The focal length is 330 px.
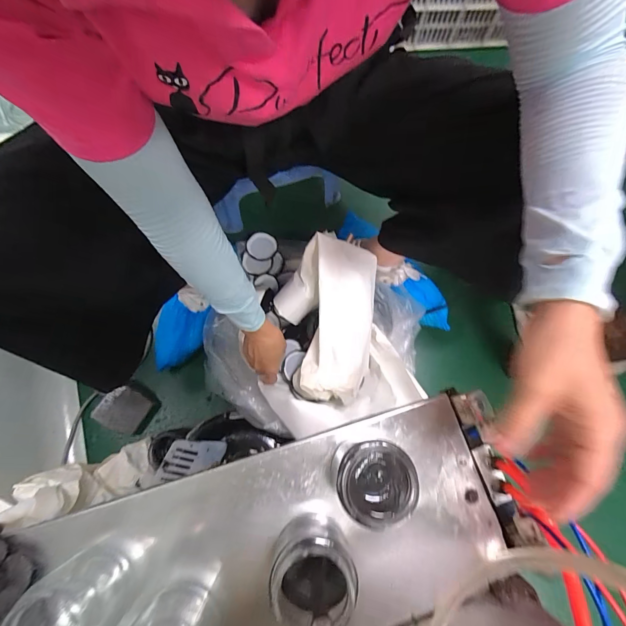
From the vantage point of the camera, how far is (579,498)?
21.2 centimetres

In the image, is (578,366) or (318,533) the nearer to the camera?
(578,366)

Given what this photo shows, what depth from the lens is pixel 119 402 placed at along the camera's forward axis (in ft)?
1.94

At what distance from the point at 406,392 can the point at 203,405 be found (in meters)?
0.38

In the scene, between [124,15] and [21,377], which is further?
[21,377]

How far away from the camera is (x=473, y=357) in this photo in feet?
2.22

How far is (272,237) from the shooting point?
0.69m

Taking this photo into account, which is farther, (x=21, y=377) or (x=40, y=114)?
(x=21, y=377)

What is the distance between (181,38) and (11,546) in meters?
0.42

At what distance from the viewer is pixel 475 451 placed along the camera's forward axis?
33.0 cm

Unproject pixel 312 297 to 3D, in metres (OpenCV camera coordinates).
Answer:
(-0.001, -0.027, 0.595)

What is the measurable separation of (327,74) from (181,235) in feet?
0.64

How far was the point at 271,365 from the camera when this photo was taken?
0.53 meters

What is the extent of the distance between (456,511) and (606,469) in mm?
150

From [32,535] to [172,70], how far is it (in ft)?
1.36

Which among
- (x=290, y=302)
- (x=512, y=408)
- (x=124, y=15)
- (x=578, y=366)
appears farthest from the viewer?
(x=290, y=302)

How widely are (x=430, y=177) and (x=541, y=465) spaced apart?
0.40 meters

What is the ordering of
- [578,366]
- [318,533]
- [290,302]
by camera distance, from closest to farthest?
[578,366], [318,533], [290,302]

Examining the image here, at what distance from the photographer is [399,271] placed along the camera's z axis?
1.994 ft

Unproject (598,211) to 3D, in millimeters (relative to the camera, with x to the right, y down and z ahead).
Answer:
(199, -70, 230)

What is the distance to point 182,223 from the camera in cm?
32.1

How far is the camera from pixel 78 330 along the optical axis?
0.36m

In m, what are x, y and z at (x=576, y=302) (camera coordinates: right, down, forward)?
(0.177, -0.007, 0.222)
